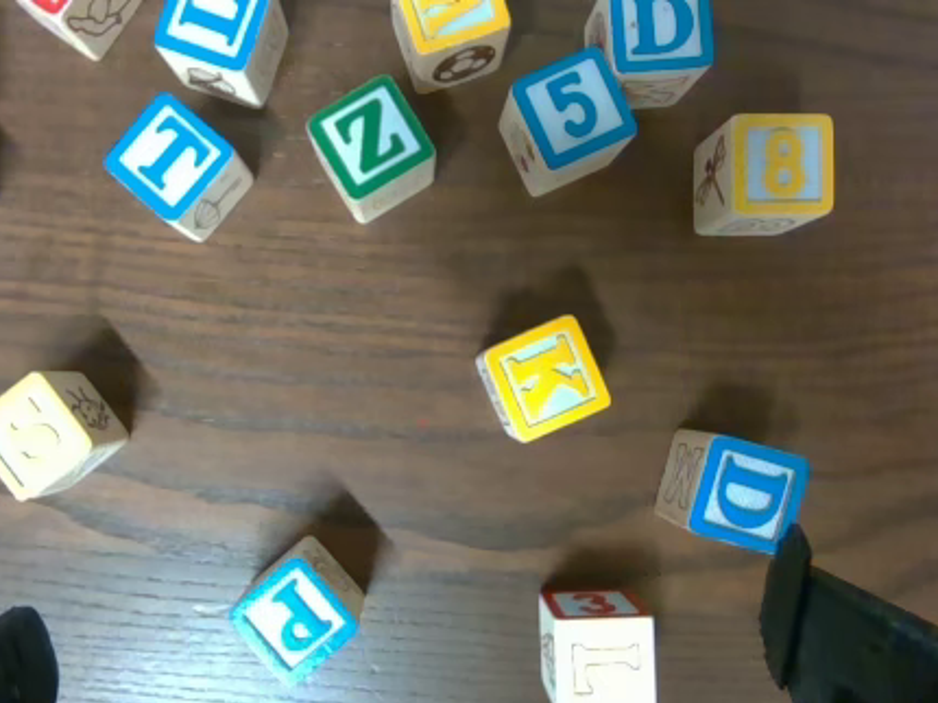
Query: Suppose the frame gets spun around a half turn. Would the yellow block near column 542, row 378 then be to the left or right of the cube near column 46, row 433?
[1] left
[2] right
Result: 1
Query: If I flick the cube near column 46, row 433 sideways toward whichever left-or-right border of the image is closest, does it go left or right?
[1] right
[2] left
Result: 2
